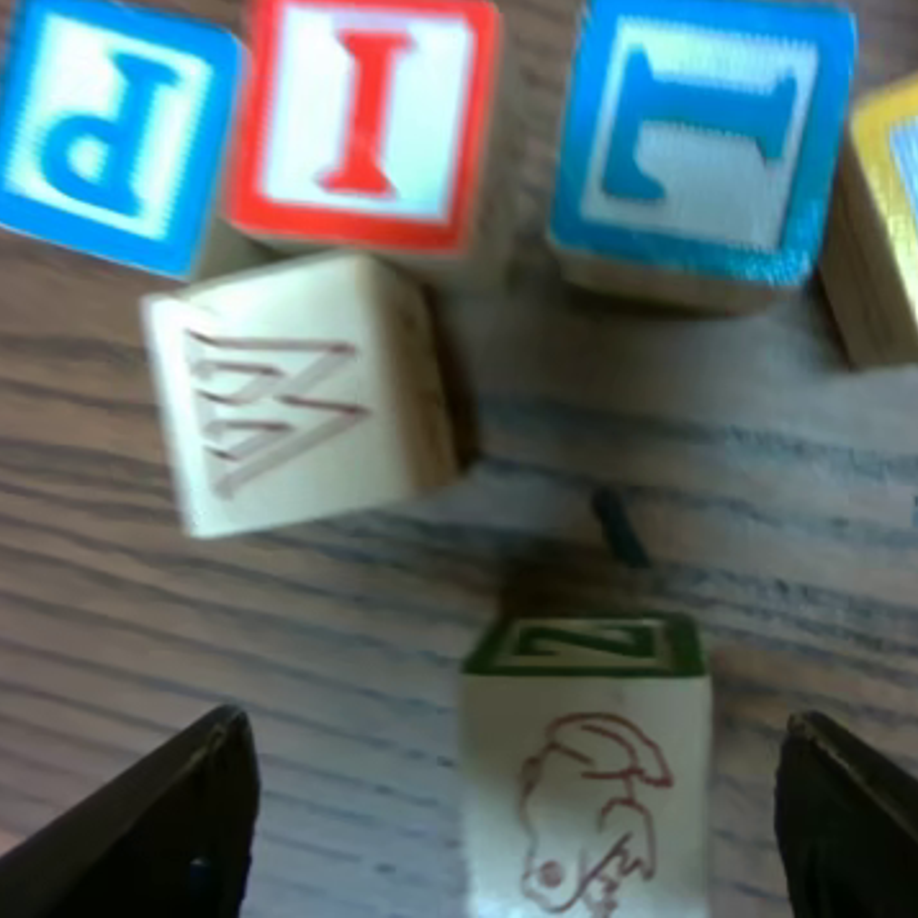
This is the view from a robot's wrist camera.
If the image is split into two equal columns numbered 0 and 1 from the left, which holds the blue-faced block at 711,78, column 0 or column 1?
column 1
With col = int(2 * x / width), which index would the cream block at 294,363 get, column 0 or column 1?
column 0
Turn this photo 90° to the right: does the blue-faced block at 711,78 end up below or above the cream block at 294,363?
below
